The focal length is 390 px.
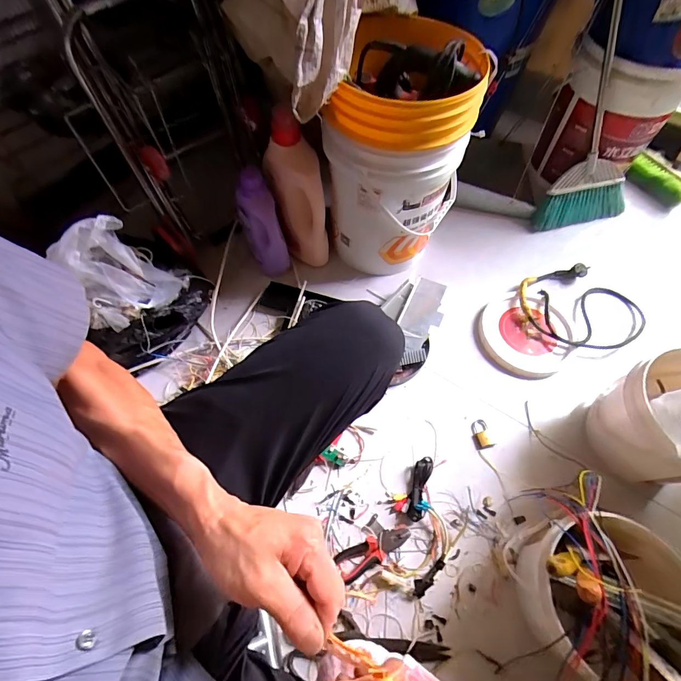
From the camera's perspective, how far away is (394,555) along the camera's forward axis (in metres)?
0.718

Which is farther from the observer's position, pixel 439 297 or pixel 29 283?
pixel 439 297

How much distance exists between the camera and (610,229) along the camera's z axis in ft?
4.894

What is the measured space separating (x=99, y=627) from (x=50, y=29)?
3.441 ft

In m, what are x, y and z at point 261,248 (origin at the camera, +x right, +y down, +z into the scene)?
(-0.196, -0.229, 0.977)

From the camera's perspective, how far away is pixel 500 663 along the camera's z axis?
636 millimetres

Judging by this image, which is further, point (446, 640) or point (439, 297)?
point (439, 297)

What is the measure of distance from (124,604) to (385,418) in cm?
64.2

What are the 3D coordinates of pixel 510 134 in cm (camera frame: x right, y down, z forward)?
(51.8, -62.9, 119.5)

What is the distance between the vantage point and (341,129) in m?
0.692

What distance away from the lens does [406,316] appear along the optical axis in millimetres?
957

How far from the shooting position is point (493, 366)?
3.035 feet

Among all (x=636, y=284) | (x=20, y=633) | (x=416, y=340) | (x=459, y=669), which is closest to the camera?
(x=20, y=633)

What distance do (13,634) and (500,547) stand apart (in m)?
0.739

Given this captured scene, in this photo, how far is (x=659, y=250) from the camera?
147.2 cm

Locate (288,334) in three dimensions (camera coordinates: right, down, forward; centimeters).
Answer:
(-6.3, -0.8, 47.7)

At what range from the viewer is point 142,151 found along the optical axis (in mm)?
774

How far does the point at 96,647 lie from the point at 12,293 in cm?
23.5

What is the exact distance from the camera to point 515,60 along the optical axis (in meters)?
1.011

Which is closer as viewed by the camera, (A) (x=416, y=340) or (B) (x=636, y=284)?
(A) (x=416, y=340)

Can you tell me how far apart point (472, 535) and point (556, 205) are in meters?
0.901

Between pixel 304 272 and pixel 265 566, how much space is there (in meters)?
0.904

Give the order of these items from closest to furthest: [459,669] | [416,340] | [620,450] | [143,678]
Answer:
[143,678] → [459,669] → [620,450] → [416,340]
